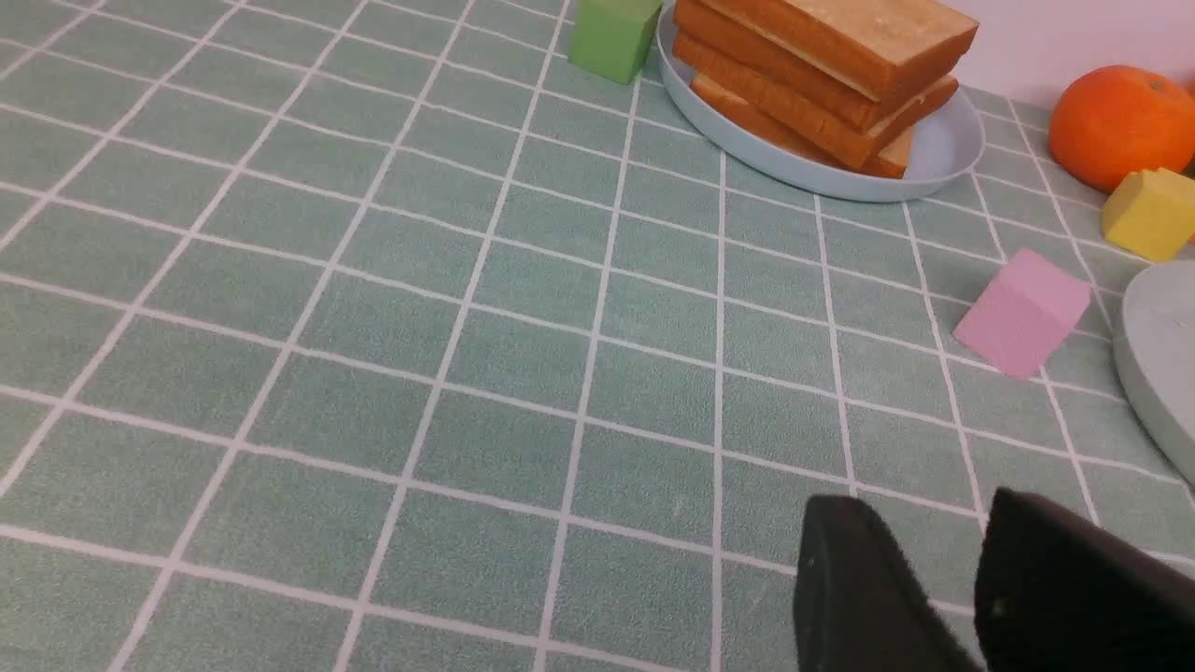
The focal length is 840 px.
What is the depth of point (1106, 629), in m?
0.090
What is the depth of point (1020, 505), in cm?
11.0
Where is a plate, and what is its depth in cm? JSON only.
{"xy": [948, 133], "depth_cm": 48.0}
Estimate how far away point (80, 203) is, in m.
0.287
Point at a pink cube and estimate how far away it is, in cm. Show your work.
Location: (1022, 315)
Opposite edges: (988, 362), (1059, 269)
Apparent span = sqrt((1059 - 988)**2 + (362 - 269)**2) = 117 px
Real span ~ 4.7 cm
Distance = focal length * real span / apparent span = 840 * 4.7 / 117 = 33.7 cm
